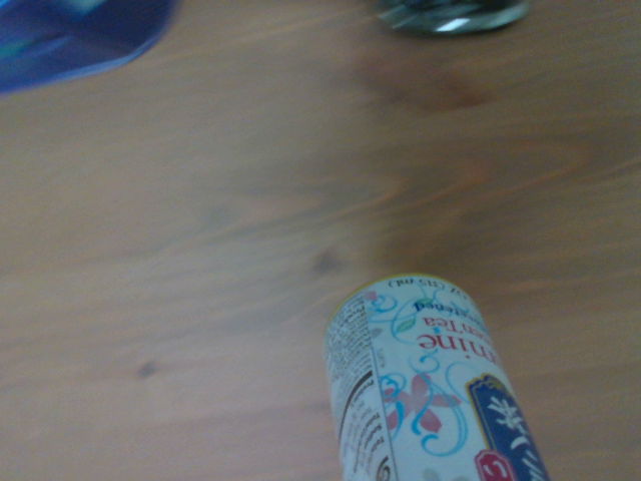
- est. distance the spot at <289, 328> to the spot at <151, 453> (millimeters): 114
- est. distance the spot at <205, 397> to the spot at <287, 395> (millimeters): 48
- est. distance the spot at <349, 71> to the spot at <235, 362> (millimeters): 174
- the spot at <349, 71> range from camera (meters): 0.321
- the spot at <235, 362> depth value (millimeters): 350
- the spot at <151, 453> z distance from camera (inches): 14.3
